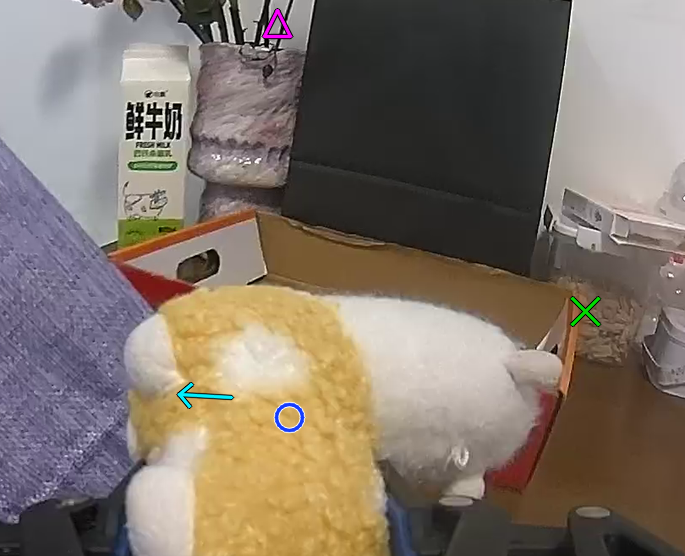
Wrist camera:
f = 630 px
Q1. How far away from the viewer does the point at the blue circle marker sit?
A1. 11.5 cm

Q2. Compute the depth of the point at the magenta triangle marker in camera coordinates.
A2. 67.0 cm

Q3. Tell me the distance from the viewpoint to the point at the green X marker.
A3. 56.2 cm

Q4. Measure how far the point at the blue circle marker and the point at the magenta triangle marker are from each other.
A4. 64.1 cm

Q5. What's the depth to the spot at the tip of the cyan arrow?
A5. 12.0 cm

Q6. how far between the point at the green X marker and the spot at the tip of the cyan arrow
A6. 51.4 cm

